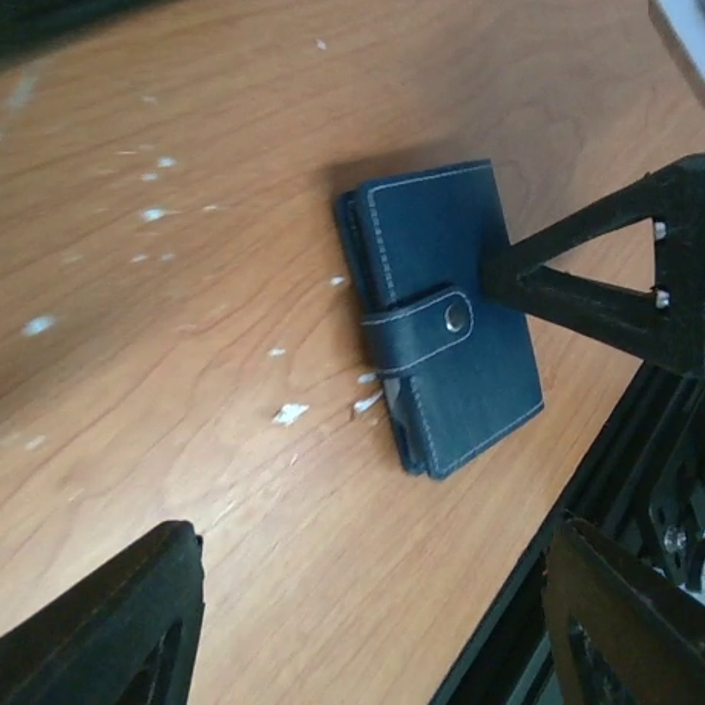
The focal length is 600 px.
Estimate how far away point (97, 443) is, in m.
0.15
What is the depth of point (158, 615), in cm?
7.4
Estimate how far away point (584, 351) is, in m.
0.31
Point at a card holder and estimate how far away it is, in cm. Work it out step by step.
Pixel: (451, 351)
Opposite edges: (409, 175), (475, 455)
Size in pixels = sqrt((475 - 409)^2 + (455 - 175)^2) = 288 px
True size ≈ 10.2 cm
Distance = focal length * true size / size in pixels = 600 * 10.2 / 288 = 21.2 cm
